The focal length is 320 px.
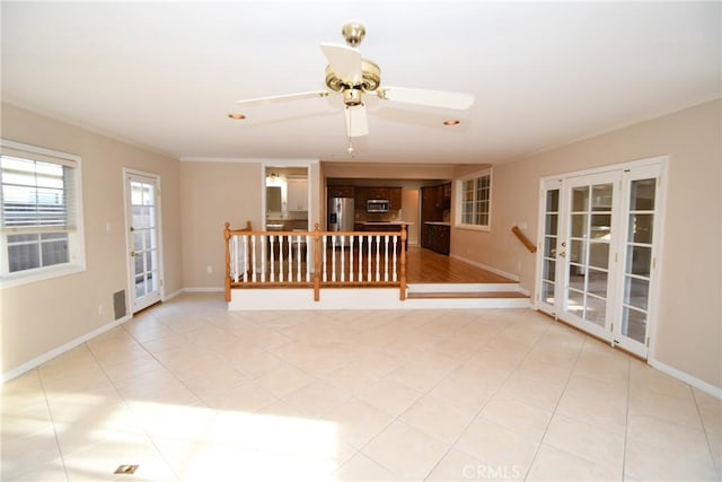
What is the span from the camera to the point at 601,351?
344 cm

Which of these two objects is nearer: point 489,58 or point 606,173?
point 489,58

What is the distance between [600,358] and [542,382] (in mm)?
994

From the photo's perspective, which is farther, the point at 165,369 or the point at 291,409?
the point at 165,369

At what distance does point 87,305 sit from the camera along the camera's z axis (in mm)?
3623

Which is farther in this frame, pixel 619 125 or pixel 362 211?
pixel 362 211

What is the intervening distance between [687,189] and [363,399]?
10.9ft

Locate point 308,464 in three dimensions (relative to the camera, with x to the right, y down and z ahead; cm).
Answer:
(-31, 132, 188)

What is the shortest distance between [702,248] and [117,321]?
625 centimetres

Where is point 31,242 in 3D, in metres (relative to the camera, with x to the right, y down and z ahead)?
(-3.15, 0.01, 3.04)

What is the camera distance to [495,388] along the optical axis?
106 inches

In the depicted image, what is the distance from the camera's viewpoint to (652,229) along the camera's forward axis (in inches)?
123

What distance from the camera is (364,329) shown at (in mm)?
4059

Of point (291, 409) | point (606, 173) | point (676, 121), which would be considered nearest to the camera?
point (291, 409)

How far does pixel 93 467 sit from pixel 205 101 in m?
2.73

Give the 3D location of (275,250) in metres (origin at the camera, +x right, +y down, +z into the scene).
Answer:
(-1.95, 0.21, 7.32)

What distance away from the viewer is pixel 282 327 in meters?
4.06

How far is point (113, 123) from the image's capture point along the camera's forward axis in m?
3.48

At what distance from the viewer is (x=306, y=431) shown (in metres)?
2.15

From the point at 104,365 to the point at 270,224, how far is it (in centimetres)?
522

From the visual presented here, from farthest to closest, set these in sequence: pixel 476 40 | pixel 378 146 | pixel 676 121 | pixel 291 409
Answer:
pixel 378 146
pixel 676 121
pixel 291 409
pixel 476 40

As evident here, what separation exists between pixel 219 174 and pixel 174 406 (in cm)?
430

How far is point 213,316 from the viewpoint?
176 inches
